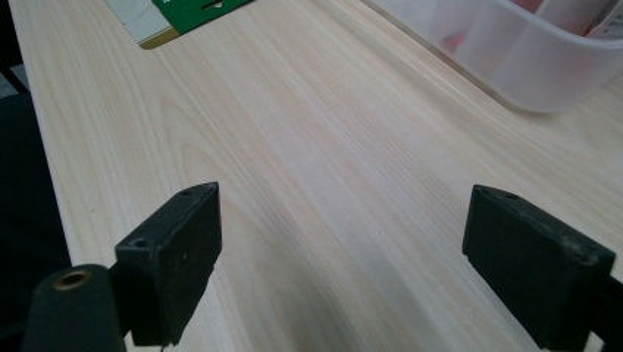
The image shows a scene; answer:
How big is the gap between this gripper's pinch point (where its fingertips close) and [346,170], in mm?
50

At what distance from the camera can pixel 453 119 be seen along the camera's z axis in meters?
0.173

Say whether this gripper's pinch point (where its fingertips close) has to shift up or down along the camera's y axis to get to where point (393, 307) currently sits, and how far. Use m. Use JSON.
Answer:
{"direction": "down", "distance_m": 0.046}

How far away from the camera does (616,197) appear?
145 millimetres

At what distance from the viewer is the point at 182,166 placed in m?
0.168

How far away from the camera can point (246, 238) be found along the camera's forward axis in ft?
0.475

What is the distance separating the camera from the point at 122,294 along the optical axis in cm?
6.3

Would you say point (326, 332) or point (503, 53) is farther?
point (503, 53)

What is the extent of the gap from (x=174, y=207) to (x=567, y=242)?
0.086 meters

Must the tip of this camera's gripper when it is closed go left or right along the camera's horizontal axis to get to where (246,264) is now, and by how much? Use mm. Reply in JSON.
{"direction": "left", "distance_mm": 37}

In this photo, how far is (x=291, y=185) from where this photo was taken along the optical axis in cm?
15.8

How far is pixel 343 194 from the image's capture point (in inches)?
6.05

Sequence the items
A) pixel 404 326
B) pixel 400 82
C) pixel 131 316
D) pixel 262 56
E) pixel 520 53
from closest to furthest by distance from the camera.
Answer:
pixel 131 316, pixel 404 326, pixel 520 53, pixel 400 82, pixel 262 56

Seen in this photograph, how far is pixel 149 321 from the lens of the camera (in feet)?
0.211

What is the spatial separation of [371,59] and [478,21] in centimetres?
6.4

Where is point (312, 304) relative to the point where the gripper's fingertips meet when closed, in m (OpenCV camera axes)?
(-0.008, 0.045, 0.016)

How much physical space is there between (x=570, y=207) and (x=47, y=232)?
293 millimetres

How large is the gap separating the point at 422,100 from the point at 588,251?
13.5cm

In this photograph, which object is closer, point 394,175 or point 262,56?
point 394,175

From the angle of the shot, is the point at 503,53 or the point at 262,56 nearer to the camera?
the point at 503,53

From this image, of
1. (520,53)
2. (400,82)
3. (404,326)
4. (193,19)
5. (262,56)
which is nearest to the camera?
(404,326)

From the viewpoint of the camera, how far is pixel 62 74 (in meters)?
0.215

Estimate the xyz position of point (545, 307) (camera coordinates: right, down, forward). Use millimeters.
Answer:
(50, 28, 67)

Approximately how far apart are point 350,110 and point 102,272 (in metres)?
0.146

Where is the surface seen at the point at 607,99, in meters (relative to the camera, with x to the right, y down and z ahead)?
(0.163, -0.043, 0.175)

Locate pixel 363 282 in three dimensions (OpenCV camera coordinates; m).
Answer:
(0.022, 0.044, 0.132)

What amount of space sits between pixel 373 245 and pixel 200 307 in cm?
7.7
